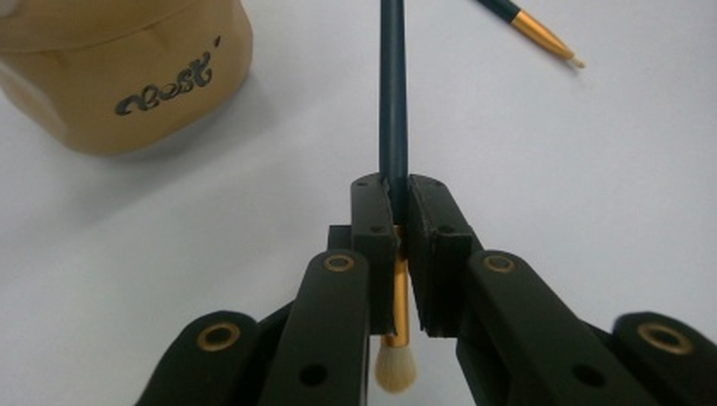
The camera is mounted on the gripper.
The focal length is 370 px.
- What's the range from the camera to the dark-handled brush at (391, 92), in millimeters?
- Depth: 109 mm.
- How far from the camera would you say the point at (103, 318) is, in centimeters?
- The point at (103, 318) sits about 12.8 cm away.
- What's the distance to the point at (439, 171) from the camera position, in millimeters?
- The camera is 164 mm from the point at (439, 171).
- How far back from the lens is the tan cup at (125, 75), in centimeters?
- Roughly 10.3 cm from the viewpoint.
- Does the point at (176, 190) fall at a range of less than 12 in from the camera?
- yes
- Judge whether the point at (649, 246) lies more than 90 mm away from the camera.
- yes
